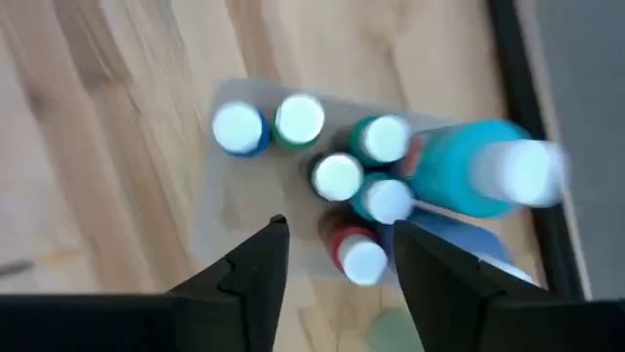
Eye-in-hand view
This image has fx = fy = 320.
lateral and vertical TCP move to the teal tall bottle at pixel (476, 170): Right by 60 mm, up by 10 mm.
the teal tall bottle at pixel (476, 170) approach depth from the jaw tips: 35 mm.
